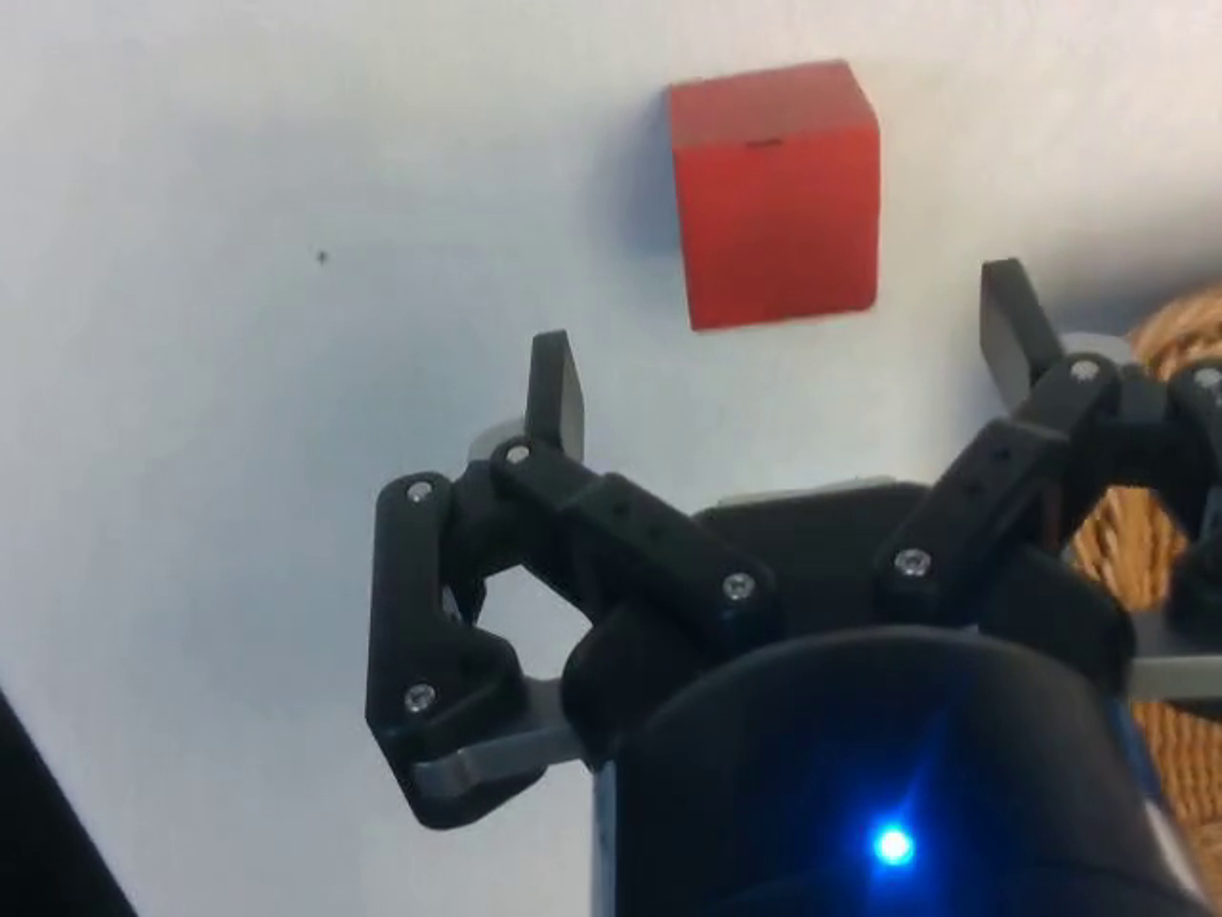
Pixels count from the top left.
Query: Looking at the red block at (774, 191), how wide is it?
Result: 49 mm
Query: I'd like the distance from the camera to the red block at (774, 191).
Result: 280 mm
